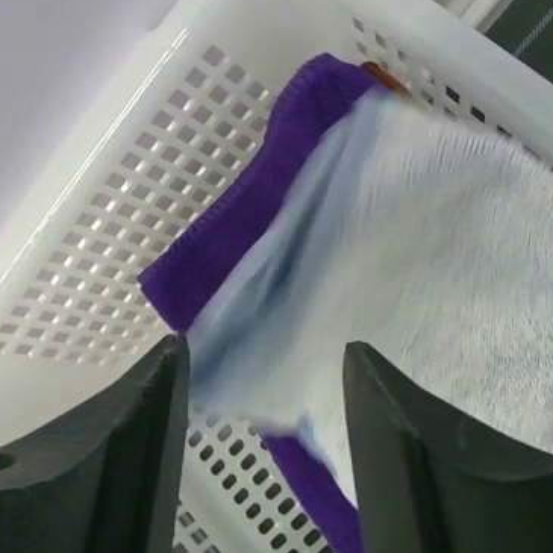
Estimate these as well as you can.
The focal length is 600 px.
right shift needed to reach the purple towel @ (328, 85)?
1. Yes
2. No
1.
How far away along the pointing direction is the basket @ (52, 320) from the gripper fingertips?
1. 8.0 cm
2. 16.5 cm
1.
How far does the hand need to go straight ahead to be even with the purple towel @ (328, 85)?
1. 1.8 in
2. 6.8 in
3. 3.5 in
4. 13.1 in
3.
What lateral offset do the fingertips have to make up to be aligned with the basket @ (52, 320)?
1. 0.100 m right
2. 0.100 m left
2.
